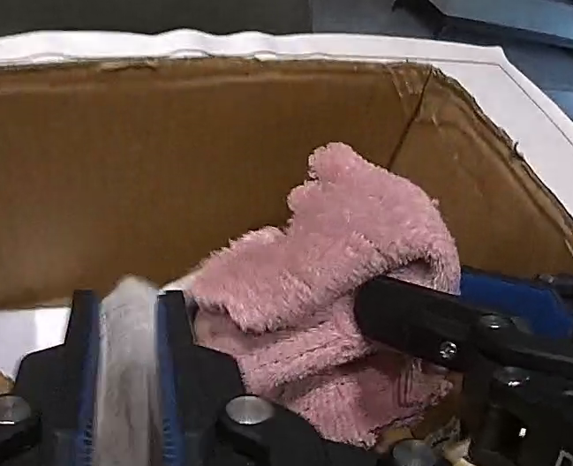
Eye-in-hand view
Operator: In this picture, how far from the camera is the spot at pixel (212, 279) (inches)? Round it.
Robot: approx. 6 inches
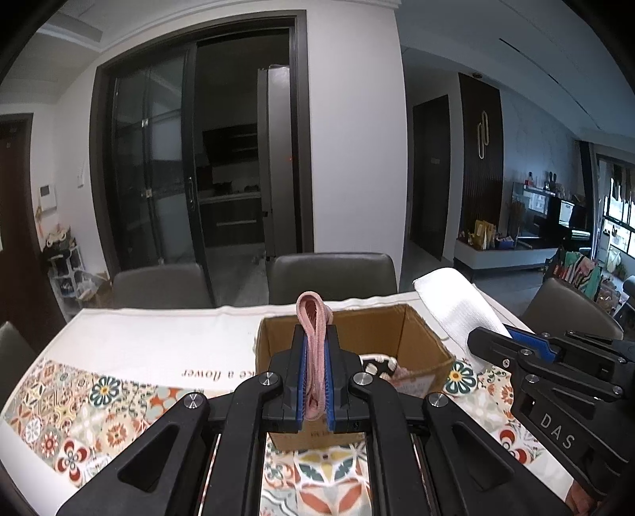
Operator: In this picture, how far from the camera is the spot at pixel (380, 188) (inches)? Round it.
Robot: approx. 54 inches
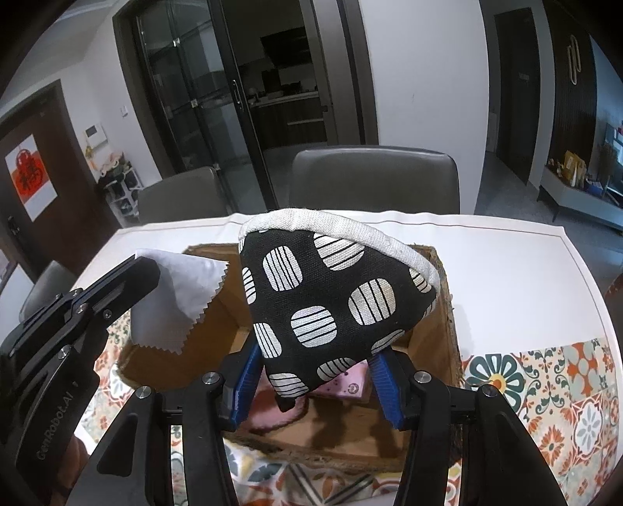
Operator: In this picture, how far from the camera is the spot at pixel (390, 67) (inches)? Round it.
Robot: approx. 30 inches
